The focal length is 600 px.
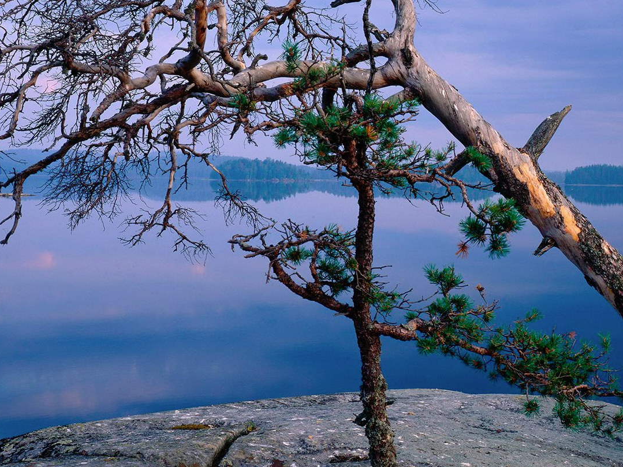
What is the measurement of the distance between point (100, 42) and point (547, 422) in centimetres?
662

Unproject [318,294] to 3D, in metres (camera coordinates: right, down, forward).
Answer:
(0.06, 0.46, 4.54)

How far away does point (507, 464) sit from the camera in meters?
5.36

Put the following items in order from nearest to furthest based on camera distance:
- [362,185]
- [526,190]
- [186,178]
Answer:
[362,185] → [526,190] → [186,178]

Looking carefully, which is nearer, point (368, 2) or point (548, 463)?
point (368, 2)

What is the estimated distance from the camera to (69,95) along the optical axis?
6.06 meters

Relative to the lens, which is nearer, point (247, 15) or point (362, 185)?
point (362, 185)

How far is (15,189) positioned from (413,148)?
343cm

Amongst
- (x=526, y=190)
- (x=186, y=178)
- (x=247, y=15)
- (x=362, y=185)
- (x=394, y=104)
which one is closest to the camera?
(x=394, y=104)

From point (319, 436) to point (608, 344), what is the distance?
2.83 meters

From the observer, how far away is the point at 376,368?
15.3 feet

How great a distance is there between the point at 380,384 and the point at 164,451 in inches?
86.8

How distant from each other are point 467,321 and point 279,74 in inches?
130

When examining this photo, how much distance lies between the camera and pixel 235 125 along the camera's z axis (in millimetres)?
5352

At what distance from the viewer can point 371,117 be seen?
12.6 ft

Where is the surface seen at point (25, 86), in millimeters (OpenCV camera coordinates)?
(-2366, -1220, 5183)

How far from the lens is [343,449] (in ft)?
18.2

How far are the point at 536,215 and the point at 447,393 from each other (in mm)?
4003

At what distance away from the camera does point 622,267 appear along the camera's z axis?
5544 millimetres

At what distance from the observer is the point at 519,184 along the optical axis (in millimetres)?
5547

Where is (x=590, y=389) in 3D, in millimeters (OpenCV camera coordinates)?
(2213, 1240, 4560)

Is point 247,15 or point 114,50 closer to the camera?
point 114,50

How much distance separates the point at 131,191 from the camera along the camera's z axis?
7366 mm
